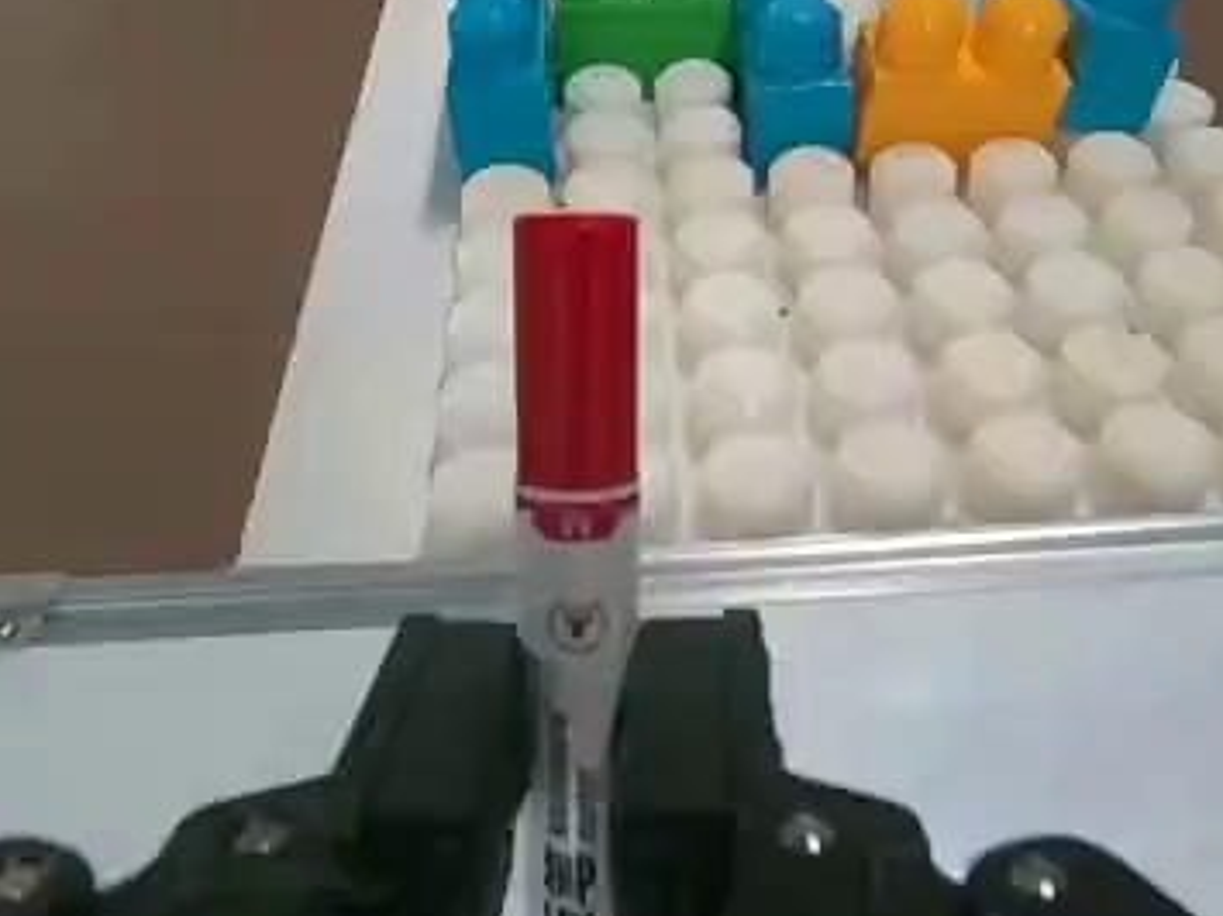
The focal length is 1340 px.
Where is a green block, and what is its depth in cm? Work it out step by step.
Location: (649, 18)
Edge pixels: (559, 3), (728, 3)
Size in the image = 728 − 559 = 169 px
Physical size ≈ 5.9 cm
Depth = focal length × physical size / size in the image = 1340 × 5.9 / 169 = 46.8 cm
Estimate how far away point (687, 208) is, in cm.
40.2
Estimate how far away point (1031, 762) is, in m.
0.258
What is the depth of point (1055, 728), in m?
0.263
